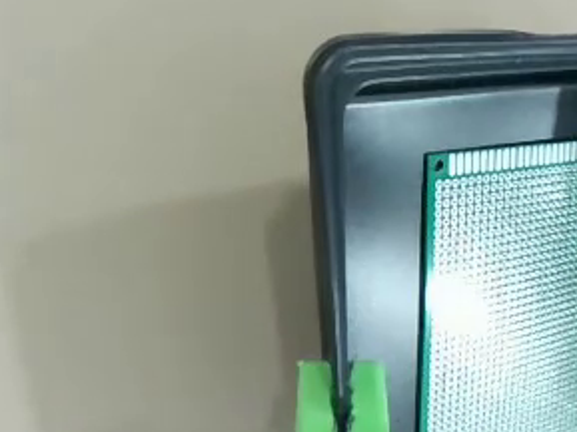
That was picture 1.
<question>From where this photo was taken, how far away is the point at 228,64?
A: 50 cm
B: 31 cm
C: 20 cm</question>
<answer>C: 20 cm</answer>
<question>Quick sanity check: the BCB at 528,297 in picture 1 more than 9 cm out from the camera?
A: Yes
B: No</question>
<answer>A: Yes</answer>
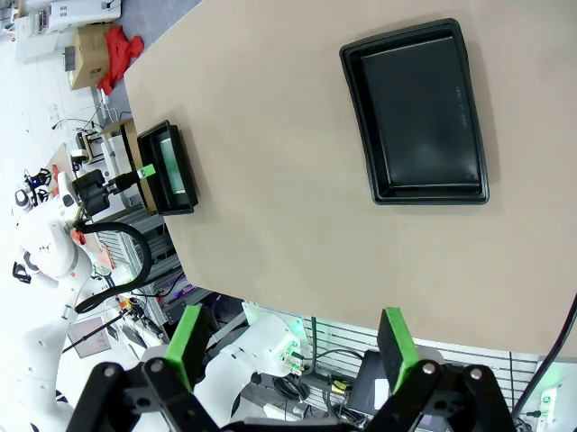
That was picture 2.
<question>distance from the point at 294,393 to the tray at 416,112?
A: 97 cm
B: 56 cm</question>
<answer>A: 97 cm</answer>
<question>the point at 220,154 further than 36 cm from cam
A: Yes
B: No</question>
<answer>A: Yes</answer>
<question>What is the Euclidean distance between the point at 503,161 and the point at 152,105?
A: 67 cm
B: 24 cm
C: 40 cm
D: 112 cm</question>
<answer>A: 67 cm</answer>
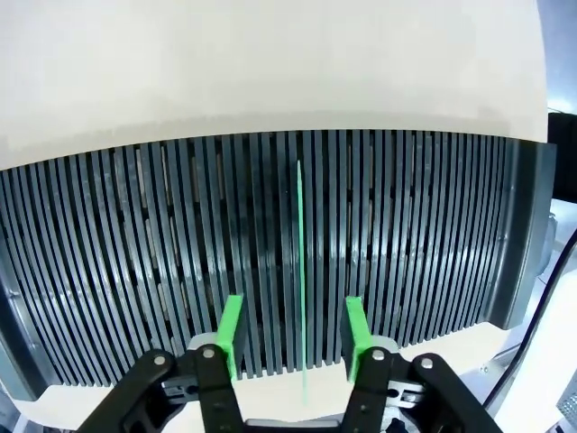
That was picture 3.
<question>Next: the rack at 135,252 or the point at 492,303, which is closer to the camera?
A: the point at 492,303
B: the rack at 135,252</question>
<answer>B: the rack at 135,252</answer>
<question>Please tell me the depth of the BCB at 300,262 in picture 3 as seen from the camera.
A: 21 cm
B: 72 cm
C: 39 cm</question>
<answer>A: 21 cm</answer>
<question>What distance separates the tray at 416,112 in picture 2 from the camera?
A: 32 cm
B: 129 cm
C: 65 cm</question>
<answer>A: 32 cm</answer>
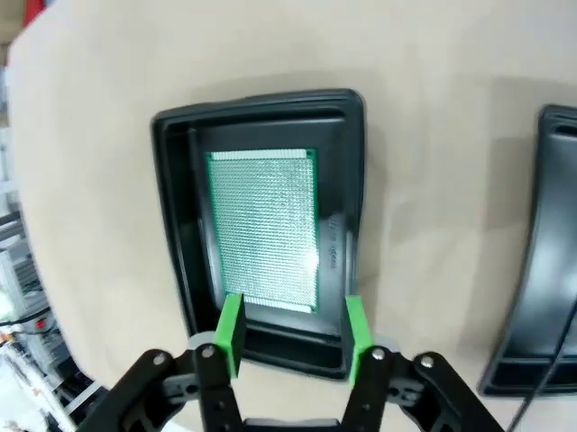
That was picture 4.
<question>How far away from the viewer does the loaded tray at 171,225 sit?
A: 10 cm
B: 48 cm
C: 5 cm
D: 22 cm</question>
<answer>D: 22 cm</answer>
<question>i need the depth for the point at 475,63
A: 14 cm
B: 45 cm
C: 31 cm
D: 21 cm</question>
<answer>A: 14 cm</answer>
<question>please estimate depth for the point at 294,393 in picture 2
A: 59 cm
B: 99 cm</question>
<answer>B: 99 cm</answer>
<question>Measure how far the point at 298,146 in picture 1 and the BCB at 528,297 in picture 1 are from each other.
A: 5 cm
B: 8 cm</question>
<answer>B: 8 cm</answer>
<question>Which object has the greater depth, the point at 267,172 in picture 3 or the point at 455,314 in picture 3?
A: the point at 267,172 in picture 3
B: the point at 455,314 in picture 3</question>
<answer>B: the point at 455,314 in picture 3</answer>
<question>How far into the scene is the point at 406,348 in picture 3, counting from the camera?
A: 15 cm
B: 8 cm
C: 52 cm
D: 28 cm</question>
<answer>D: 28 cm</answer>
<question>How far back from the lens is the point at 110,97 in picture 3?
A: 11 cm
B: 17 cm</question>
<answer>B: 17 cm</answer>
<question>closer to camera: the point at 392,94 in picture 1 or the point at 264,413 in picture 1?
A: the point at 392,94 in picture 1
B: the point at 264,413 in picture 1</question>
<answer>A: the point at 392,94 in picture 1</answer>
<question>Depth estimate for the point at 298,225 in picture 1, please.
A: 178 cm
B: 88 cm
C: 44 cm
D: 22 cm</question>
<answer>D: 22 cm</answer>
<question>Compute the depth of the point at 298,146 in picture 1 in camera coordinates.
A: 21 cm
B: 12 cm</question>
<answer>A: 21 cm</answer>
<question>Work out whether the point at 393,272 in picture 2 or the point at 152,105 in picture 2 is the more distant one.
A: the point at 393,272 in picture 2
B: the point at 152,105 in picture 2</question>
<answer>B: the point at 152,105 in picture 2</answer>
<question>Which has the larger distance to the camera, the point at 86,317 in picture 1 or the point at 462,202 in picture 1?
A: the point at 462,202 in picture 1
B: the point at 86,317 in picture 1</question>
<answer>B: the point at 86,317 in picture 1</answer>
